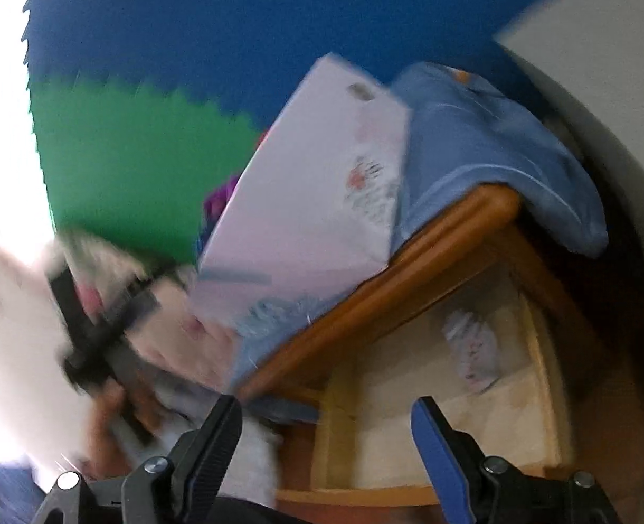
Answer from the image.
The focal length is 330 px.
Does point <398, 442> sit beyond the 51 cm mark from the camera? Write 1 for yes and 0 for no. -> 0
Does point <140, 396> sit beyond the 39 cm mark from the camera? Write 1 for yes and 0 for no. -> 0
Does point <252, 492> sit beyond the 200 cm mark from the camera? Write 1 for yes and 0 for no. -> 0
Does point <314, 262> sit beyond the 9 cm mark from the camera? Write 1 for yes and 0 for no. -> 1
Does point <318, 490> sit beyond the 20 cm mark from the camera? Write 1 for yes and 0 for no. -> 1
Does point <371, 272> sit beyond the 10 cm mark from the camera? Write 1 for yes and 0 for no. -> 1
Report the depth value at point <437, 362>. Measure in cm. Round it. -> 41 cm
